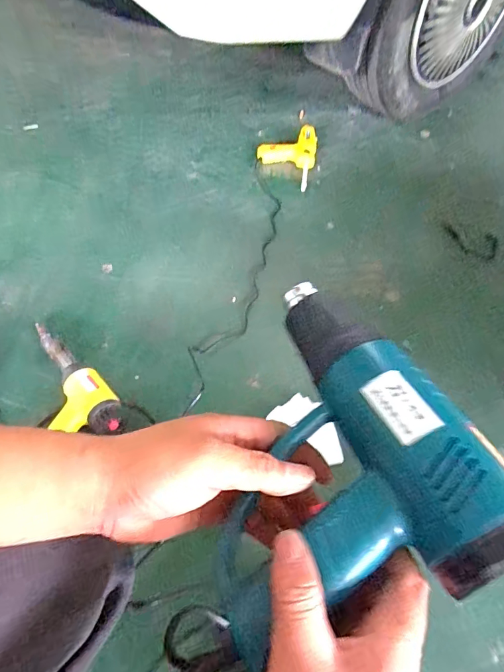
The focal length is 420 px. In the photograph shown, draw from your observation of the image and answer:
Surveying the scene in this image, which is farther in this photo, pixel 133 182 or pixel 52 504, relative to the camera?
pixel 133 182

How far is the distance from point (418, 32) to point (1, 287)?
125.5 cm

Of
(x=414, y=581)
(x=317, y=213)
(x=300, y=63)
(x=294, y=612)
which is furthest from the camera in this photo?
(x=300, y=63)

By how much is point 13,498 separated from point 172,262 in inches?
31.61

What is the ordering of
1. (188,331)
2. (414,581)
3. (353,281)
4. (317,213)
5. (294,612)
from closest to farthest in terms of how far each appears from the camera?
(294,612)
(414,581)
(188,331)
(353,281)
(317,213)

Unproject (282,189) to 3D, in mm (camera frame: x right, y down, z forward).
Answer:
(88, -418, 1200)

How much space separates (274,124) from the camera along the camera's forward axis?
1342 millimetres

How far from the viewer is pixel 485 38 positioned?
4.320 feet

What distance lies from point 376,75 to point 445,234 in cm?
50.8

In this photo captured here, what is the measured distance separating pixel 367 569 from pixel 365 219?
99.7 centimetres

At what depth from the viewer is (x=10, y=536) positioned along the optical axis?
0.861 ft

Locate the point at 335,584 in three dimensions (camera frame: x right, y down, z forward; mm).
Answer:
(47, 141, 239)

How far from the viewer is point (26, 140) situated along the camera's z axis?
128.2 cm

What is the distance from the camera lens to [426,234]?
1058 mm

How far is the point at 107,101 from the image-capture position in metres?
1.55

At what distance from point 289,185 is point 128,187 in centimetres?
45.0

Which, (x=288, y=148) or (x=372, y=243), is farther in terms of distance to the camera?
(x=288, y=148)

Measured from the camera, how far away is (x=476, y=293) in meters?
0.96

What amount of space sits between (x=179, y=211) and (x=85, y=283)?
336mm

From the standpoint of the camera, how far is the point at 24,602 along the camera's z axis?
284 millimetres

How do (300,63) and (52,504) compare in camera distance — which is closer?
(52,504)

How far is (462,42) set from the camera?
124.8 centimetres

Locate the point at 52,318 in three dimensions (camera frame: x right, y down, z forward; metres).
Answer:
(-0.418, -0.037, 0.883)
